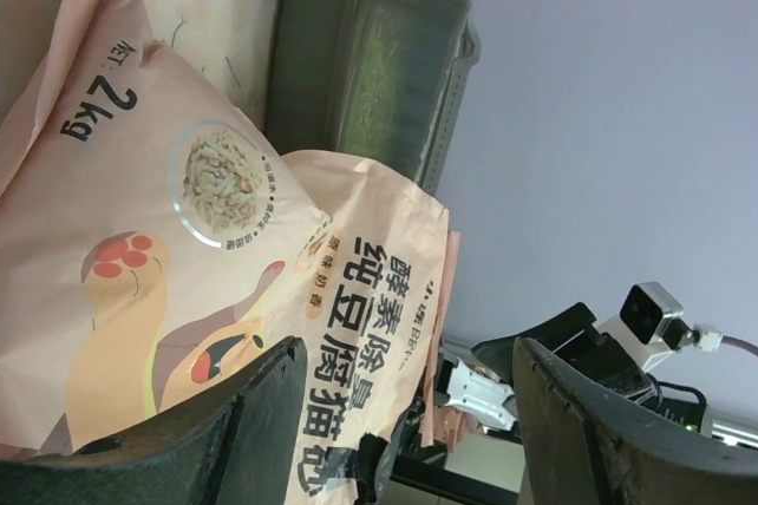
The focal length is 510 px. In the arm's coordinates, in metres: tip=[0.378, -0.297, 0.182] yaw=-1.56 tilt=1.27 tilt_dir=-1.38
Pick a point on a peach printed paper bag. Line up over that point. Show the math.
Peach printed paper bag: pixel (148, 248)
Going straight down, the gripper lands at: (92, 273)
Offset right in the picture: about 0.019 m
Offset up in the picture: about -0.001 m
Picture right, in the arm's axes = (cos(yaw), sin(yaw)) = (cos(-1.56), sin(-1.56)) = (0.011, -1.000)
Picture up, in the arm's axes = (-sin(yaw), cos(yaw)) = (1.000, 0.011)
Move = offset right * picture right + offset up * picture up = 0.019 * (0.011, -1.000) + (-0.001) * (1.000, 0.011) = (-0.001, -0.019) m
New position = tip + move = (0.378, -0.297) + (-0.001, -0.019) = (0.377, -0.316) m
Length of the move = sqrt((-0.001)^2 + (-0.019)^2) = 0.019 m
Lined up already (within 0.02 m)? 0.019 < 0.02, so yes
